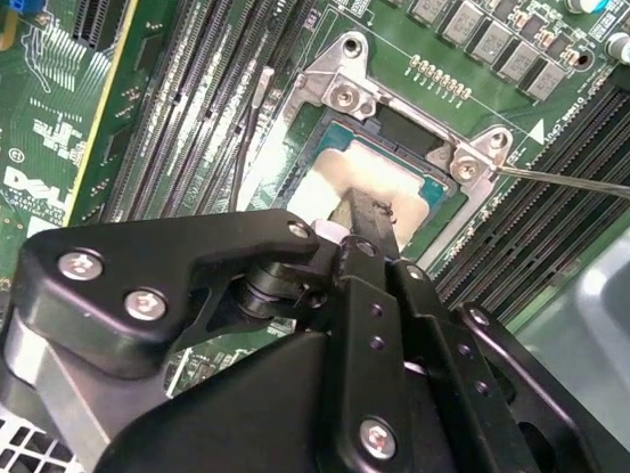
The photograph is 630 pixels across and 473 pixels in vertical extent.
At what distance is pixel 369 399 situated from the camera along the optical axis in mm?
67

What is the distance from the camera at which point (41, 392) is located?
7.0cm

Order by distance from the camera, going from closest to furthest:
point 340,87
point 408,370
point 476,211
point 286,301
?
1. point 408,370
2. point 286,301
3. point 340,87
4. point 476,211

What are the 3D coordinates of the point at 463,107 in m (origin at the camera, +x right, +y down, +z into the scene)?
(0.047, -0.041, 0.142)

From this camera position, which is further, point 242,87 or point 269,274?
point 242,87

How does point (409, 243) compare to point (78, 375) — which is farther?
point (409, 243)

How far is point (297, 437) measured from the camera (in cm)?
6.4

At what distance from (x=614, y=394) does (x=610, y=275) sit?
0.046 metres

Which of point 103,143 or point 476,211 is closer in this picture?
point 103,143

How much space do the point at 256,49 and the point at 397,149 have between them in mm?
53

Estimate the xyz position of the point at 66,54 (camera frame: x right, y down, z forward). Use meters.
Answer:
(-0.076, -0.056, 0.141)

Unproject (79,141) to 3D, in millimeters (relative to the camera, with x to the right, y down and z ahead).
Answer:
(-80, -32, 156)

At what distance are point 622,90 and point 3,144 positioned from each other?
0.659 feet

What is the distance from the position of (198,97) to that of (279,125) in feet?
0.088

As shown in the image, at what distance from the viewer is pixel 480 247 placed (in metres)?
0.167

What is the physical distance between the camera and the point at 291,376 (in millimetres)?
74

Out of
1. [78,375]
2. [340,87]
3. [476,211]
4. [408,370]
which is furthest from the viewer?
[476,211]

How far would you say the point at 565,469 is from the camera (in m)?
0.088

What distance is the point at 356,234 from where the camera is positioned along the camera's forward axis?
134 mm

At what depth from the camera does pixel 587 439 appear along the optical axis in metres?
0.088

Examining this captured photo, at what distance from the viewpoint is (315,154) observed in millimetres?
150

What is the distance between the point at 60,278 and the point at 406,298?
0.077m

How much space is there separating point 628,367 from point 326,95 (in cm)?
13.0
